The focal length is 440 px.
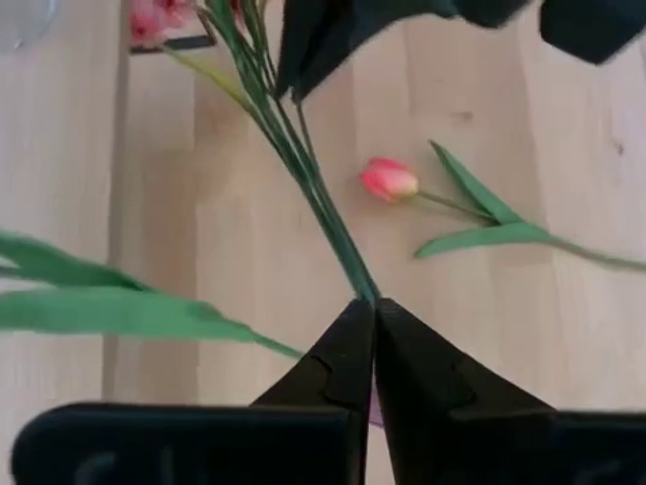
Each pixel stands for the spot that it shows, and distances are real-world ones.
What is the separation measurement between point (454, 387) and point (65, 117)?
242 mm

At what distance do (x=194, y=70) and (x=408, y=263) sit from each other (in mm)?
253

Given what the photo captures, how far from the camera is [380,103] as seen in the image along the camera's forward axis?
36.9cm

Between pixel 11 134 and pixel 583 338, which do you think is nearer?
pixel 11 134

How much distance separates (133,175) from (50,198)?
163mm

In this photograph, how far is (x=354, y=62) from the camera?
37.7 centimetres

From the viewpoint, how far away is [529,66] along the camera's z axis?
36.3 centimetres

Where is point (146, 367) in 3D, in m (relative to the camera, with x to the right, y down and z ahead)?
(-0.143, 0.100, 0.347)

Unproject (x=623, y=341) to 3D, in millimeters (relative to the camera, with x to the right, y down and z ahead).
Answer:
(224, 74, 323)

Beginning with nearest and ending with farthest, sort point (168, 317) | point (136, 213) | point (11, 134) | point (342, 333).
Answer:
point (342, 333) → point (168, 317) → point (11, 134) → point (136, 213)

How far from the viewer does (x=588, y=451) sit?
0.115 ft

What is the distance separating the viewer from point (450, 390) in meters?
0.063

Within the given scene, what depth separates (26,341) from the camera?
8.21 inches

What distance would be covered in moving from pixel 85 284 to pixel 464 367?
0.145m

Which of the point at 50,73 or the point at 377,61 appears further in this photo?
the point at 377,61

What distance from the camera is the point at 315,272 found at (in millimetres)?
350

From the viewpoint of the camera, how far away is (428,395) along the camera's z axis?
0.063 meters

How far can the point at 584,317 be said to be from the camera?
1.075 feet

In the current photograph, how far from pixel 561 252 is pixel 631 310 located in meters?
0.065

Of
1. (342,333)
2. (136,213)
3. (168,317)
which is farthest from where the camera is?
(136,213)

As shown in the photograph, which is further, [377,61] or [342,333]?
[377,61]

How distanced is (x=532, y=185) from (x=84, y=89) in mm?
318

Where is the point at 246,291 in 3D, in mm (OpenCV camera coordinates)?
(-62, 40, 352)
